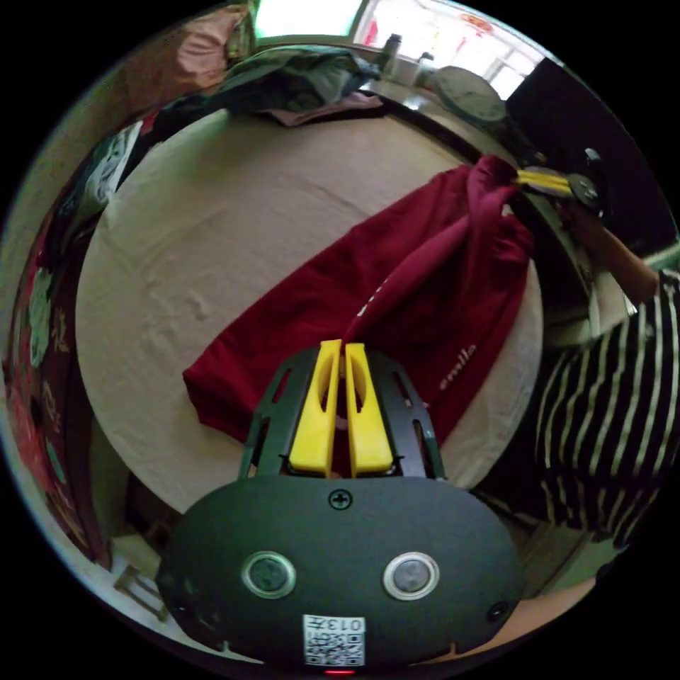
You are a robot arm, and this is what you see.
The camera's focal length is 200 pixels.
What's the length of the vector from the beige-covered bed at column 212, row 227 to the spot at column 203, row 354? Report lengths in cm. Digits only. 16.7
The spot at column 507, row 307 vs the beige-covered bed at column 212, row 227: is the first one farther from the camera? Yes.
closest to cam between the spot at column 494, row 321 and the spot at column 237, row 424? spot at column 237, row 424
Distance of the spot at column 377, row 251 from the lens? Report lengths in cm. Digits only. 22.4
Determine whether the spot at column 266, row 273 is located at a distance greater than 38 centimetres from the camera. No.
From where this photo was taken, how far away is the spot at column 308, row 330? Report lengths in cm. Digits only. 20.1
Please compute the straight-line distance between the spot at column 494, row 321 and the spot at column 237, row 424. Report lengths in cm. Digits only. 35.6
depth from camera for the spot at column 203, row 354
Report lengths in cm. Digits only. 16.5
